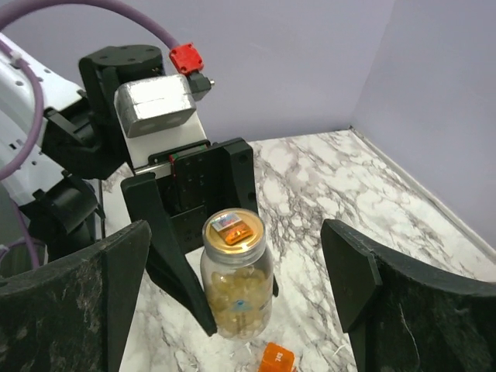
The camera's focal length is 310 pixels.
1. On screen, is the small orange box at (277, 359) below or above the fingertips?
below
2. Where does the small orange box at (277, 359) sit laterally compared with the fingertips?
4.4cm right
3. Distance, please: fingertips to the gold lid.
approx. 4.0cm
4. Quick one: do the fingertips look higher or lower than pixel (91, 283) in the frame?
higher
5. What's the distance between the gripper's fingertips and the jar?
approx. 4.5cm
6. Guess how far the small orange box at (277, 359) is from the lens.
approx. 40.1cm
